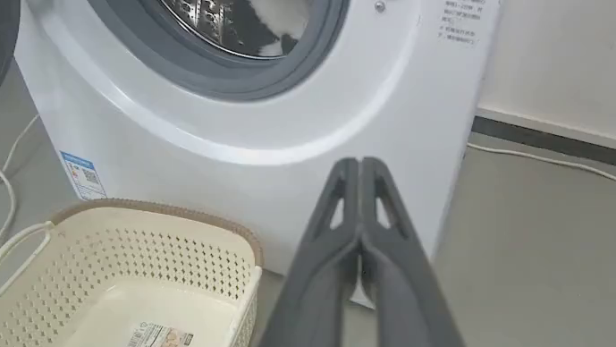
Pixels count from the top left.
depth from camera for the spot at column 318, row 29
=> 16.2 inches
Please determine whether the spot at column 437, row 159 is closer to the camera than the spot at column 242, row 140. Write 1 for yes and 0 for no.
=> 1
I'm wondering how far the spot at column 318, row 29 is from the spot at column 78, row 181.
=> 21.8 inches
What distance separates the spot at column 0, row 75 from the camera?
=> 21.1 inches
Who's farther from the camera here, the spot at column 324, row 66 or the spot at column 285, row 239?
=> The spot at column 285, row 239
